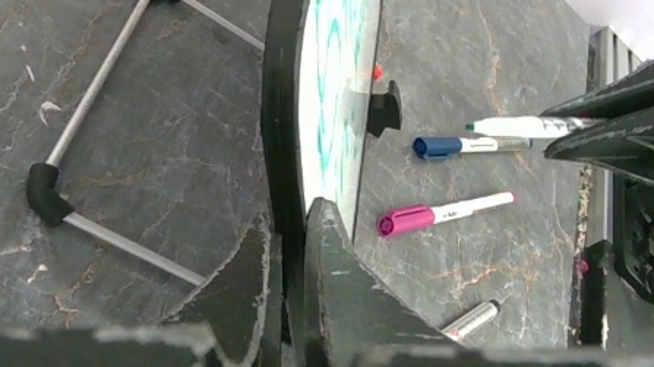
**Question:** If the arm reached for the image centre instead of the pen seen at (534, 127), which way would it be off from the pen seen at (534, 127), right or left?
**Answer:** Left

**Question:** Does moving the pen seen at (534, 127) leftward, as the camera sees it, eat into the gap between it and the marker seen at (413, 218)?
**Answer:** Yes

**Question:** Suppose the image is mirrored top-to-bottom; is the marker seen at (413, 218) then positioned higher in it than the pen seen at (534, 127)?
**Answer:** Yes

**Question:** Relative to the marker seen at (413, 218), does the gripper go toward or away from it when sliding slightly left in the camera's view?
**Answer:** Away from

